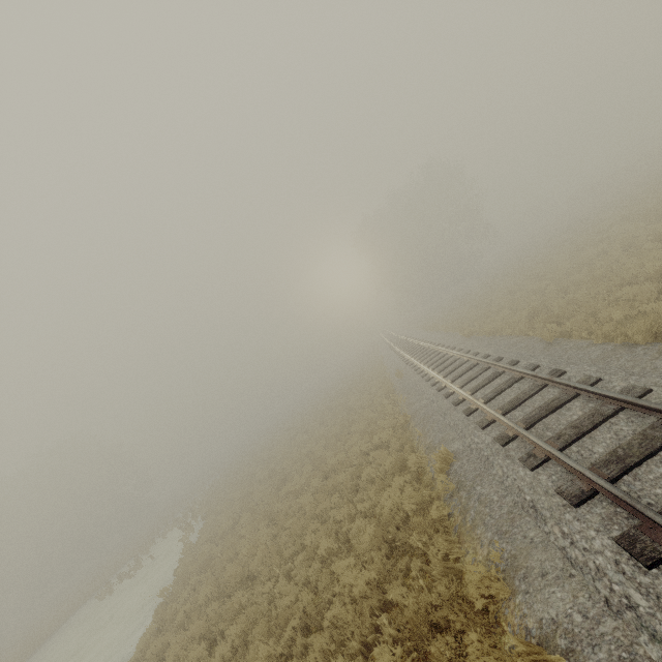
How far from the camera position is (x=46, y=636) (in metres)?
25.6

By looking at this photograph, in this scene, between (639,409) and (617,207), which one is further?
(617,207)

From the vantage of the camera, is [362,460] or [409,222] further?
[409,222]

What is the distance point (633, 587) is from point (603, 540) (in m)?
0.63

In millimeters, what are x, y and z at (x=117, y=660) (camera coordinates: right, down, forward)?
(-8560, 13203, 13266)

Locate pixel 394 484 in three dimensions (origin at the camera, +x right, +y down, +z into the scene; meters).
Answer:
(1.75, 4.23, 9.12)

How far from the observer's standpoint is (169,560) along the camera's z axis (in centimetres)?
2267

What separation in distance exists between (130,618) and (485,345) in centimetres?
2267

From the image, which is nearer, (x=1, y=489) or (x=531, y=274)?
(x=531, y=274)

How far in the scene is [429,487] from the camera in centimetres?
813

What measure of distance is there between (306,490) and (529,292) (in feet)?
53.1

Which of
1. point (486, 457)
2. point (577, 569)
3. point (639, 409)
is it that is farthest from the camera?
point (486, 457)

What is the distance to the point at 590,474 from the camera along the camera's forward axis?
15.8 ft

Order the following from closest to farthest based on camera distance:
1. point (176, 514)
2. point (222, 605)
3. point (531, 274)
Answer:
point (222, 605) → point (531, 274) → point (176, 514)
